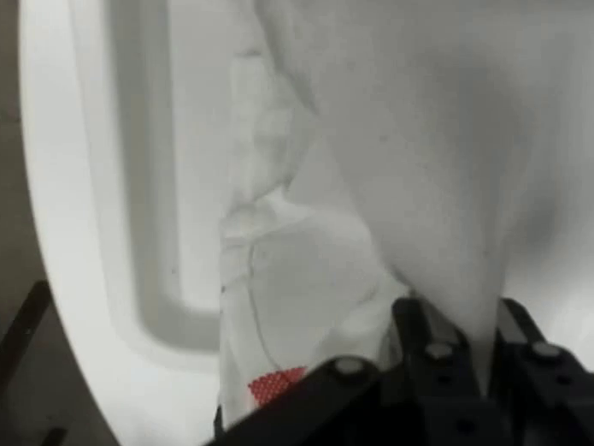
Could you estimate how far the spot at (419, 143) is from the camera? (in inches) Around 6.7 inches.
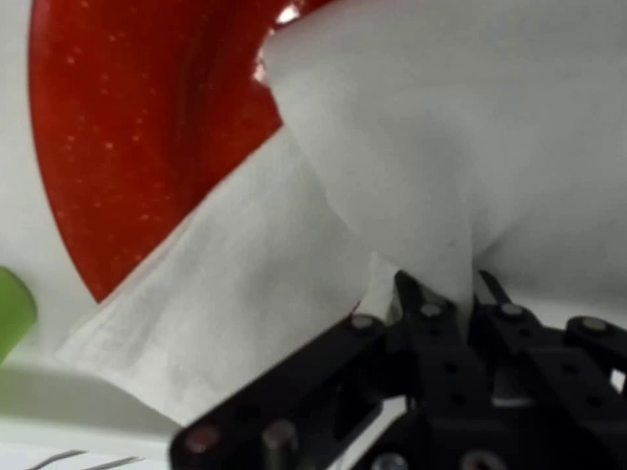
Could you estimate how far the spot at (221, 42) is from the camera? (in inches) Around 5.6 inches.
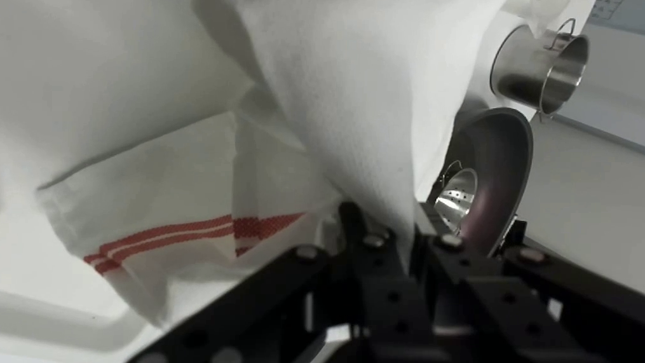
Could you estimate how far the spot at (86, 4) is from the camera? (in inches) Around 9.0 inches.
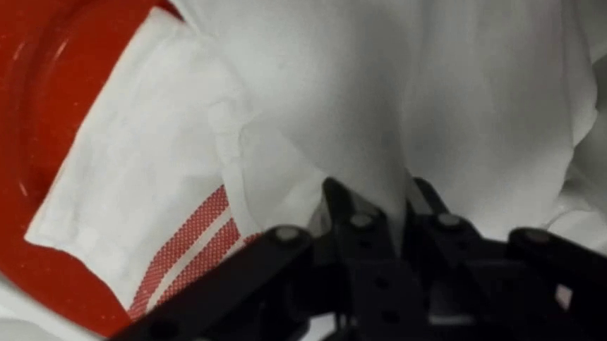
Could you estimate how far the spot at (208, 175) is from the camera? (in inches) Around 8.1 inches.
